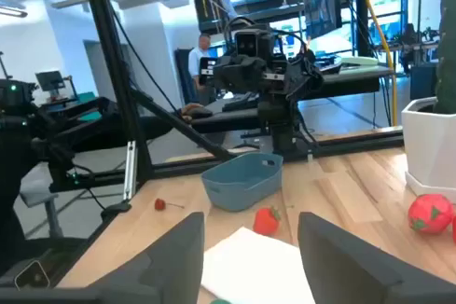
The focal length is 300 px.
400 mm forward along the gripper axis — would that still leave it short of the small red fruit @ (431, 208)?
No.
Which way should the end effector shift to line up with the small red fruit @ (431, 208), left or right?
right
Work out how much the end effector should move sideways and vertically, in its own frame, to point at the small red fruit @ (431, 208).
Right 240 mm, down 119 mm.
